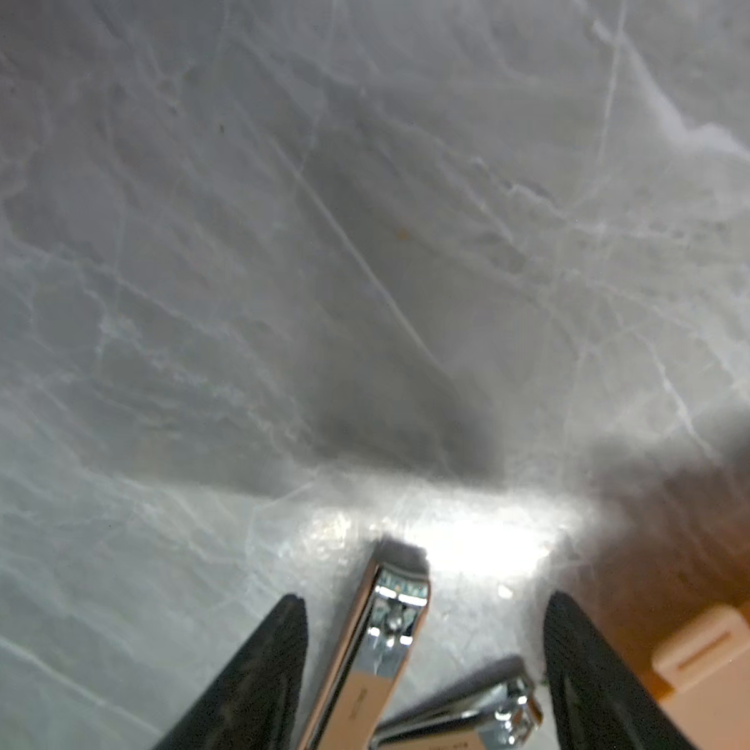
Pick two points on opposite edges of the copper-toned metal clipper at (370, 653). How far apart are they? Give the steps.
Physical size ≈ 2.1 cm
Edge pixels: (338, 641), (405, 666)
Apparent size = √((405 − 338)² + (666 − 641)²) = 72 px
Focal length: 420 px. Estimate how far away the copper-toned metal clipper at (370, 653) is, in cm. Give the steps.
Distance = focal length × physical size / apparent size = 420 × 2.1 / 72 = 12.2 cm
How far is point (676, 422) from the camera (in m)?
0.12
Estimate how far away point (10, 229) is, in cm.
10.2
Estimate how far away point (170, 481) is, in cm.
11.7
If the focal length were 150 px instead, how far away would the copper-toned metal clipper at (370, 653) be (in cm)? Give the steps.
Distance = focal length × physical size / apparent size = 150 × 2.1 / 72 = 4.4 cm
